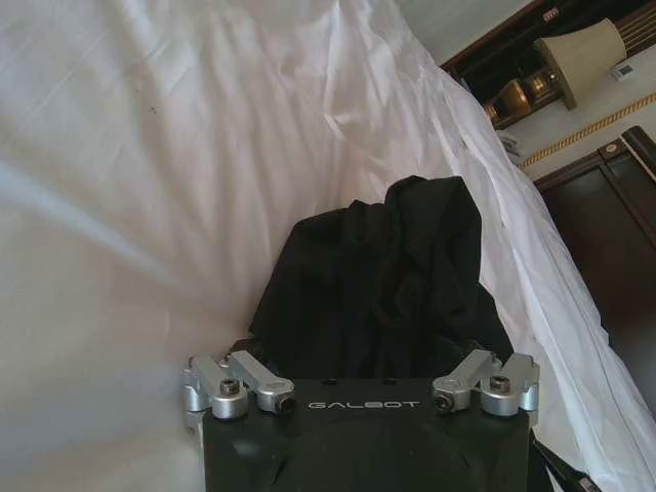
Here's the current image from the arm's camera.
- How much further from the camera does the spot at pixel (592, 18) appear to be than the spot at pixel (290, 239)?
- About 2.710 metres further away.
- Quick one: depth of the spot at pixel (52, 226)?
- 0.133 metres.
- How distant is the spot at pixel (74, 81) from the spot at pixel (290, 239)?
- The distance is about 0.124 metres.
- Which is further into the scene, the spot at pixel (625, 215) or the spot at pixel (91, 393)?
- That would be the spot at pixel (625, 215).
